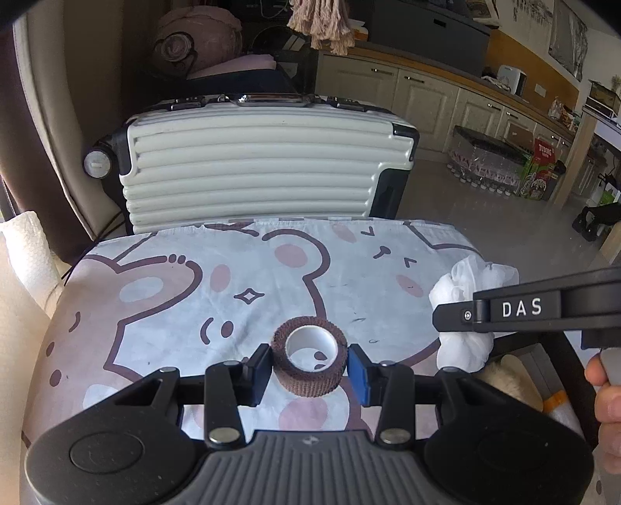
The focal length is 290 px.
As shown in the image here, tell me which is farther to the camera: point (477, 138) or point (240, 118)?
point (477, 138)

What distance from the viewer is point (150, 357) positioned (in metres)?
0.282

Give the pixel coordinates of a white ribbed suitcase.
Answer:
(264,163)

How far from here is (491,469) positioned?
0.141 ft

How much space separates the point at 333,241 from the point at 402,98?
43.03 inches

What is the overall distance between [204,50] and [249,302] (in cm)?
54.6

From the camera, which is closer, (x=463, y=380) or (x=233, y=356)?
(x=463, y=380)

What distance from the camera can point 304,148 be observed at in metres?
0.398

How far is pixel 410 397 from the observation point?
3.03 inches

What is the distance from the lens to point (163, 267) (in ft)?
1.246

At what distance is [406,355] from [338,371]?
20.9 cm

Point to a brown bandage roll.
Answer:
[309, 363]

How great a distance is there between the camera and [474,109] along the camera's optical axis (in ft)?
3.749

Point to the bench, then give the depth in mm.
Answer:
(155,280), 363 mm

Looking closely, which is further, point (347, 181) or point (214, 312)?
point (347, 181)

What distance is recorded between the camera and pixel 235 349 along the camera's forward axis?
0.303 meters

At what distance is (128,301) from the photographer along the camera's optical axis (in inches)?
13.13

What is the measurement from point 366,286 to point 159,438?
35.8 cm

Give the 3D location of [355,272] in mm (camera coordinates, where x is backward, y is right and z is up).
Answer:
(-410, 64, 17)

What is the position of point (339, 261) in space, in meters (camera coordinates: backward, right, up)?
(-0.422, 0.042, 0.034)
